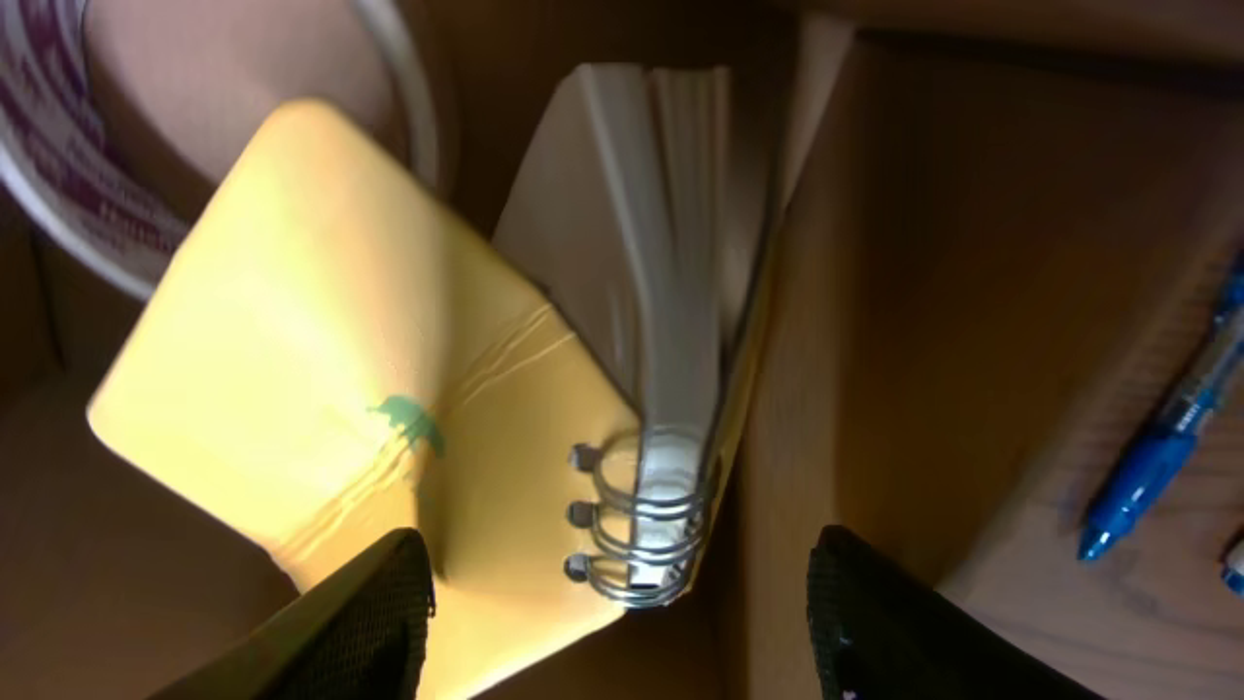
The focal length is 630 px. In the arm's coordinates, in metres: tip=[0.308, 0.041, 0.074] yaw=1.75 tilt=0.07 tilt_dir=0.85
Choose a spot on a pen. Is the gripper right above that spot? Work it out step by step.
Pen: at (1163, 446)
Going straight down, the gripper lands at: (604, 329)
Error right in the picture ≈ 0.166 m
Error up in the picture ≈ -0.036 m
Picture right, in the arm's axes = (cos(yaw), sin(yaw)) = (cos(1.75), sin(1.75)) = (-0.178, 0.984)
Picture up, in the arm's axes = (-sin(yaw), cos(yaw)) = (-0.984, -0.178)
Move = error right × picture right + error up × picture up = 0.166 × (-0.178, 0.984) + (-0.036) × (-0.984, -0.178) = (0.006, 0.170) m
Goal = tip + move = (0.308, 0.041) + (0.006, 0.170) = (0.314, 0.211) m
Distance to move = √(0.006² + 0.170²) = 0.170 m
Lined up (within 0.02 m)? 0.170 ≥ 0.02, so no
